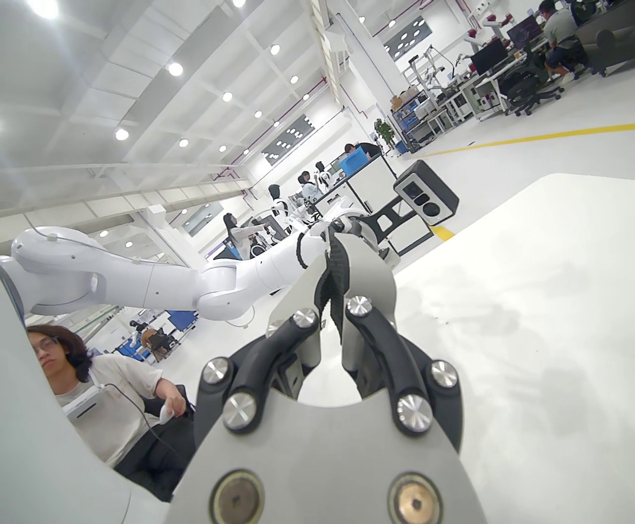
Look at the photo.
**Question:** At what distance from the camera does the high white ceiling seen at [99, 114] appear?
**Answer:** 3.01 m

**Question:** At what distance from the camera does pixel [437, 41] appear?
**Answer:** 5.28 m

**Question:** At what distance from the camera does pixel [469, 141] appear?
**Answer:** 3.73 m

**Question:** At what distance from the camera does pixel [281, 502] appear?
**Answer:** 0.05 m

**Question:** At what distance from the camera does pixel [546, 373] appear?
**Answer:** 0.21 m

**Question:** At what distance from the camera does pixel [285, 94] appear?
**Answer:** 5.37 m

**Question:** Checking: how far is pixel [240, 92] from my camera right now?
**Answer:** 4.53 m

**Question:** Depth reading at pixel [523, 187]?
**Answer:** 1.78 m

